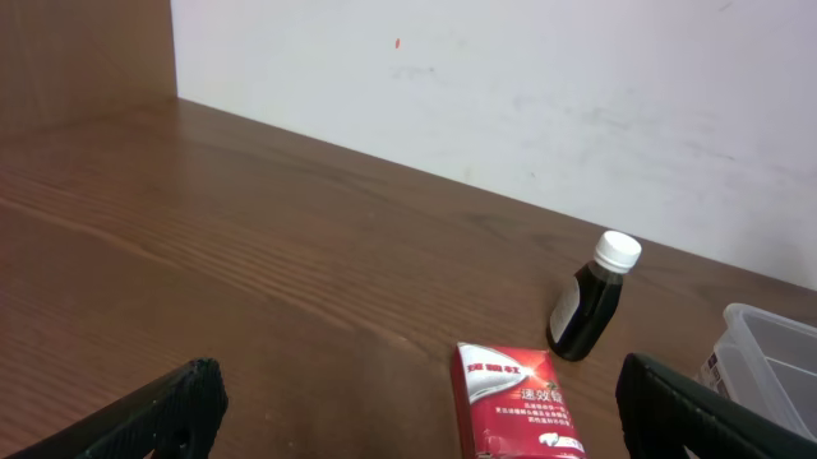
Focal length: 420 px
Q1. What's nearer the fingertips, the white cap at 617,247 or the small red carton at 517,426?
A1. the small red carton

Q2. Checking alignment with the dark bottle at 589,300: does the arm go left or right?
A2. right

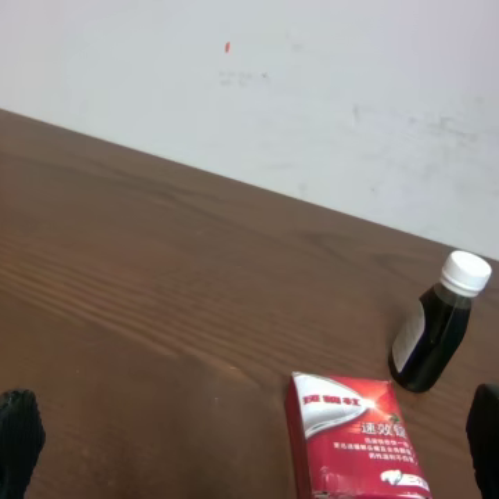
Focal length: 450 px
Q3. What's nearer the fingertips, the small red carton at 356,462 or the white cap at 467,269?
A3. the small red carton

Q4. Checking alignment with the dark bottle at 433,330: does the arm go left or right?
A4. right

